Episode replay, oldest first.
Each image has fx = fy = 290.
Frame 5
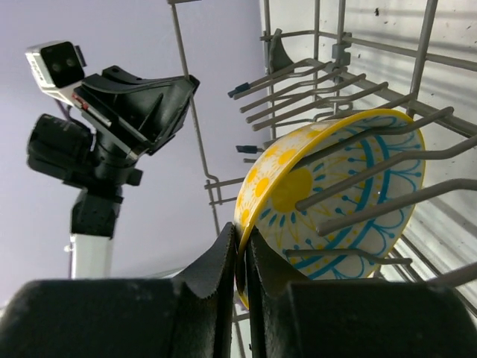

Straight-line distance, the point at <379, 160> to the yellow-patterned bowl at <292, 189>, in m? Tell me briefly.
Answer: About 0.055 m.
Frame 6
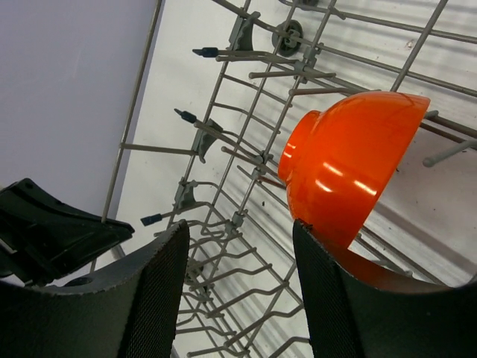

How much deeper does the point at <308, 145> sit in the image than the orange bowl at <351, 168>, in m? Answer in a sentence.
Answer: The point at <308, 145> sits 0.023 m further back.
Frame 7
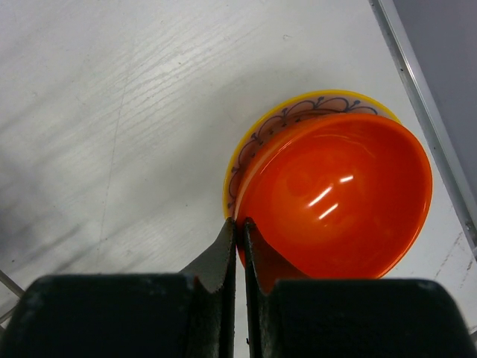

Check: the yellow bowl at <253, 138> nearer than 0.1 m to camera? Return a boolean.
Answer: false
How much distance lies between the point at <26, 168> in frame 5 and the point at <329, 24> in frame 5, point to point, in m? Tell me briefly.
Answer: About 0.725 m.
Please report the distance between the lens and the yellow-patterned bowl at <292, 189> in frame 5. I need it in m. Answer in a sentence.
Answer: Its depth is about 0.185 m.
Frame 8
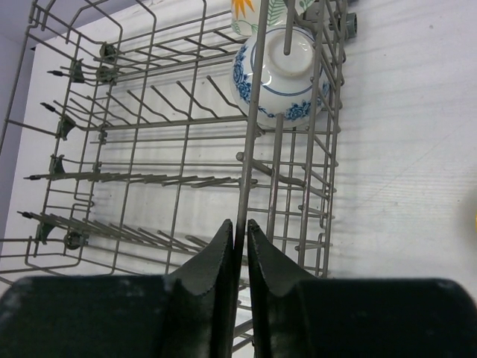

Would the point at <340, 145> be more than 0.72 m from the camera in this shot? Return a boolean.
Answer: false
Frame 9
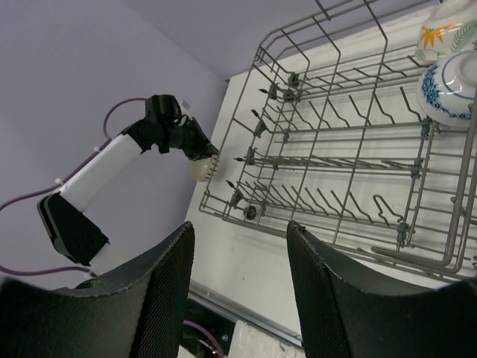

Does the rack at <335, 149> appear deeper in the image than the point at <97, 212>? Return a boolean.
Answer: false
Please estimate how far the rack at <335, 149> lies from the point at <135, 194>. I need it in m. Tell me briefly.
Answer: 0.604 m or so.
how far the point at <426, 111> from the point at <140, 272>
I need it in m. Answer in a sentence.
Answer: I'd say 0.487 m.
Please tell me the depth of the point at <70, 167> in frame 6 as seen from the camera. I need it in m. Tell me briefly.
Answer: Roughly 0.632 m.
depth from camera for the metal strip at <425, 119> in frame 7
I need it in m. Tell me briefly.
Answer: Depth: 0.241 m.
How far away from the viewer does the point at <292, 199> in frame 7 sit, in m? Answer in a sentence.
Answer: The point at <292, 199> in frame 7 sits about 0.184 m away.
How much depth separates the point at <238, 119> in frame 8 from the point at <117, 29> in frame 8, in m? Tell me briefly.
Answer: Just about 0.187 m.
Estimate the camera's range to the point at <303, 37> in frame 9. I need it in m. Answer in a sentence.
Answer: The point at <303, 37> in frame 9 sits about 0.786 m away.
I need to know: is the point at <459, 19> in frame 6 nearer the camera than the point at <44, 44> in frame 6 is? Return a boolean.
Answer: true
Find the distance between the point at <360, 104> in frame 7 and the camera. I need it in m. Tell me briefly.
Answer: Looks like 0.163 m.
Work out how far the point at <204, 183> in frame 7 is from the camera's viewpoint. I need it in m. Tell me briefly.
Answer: Close to 0.220 m.
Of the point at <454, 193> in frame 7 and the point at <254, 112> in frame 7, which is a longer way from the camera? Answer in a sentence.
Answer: The point at <454, 193> in frame 7 sits farther back.
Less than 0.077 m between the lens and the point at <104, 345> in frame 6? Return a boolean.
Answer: true
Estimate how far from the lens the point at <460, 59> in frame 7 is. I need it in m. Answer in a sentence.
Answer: It's about 0.219 m away.
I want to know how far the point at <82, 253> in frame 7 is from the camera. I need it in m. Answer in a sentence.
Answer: The depth is 0.220 m.
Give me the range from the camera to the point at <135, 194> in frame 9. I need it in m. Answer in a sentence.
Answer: It's 0.896 m away.
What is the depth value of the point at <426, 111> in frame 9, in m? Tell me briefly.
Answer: 0.438 m.
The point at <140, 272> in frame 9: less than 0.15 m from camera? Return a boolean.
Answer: true
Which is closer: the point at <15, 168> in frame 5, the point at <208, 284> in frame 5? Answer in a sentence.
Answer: That's the point at <208, 284> in frame 5.
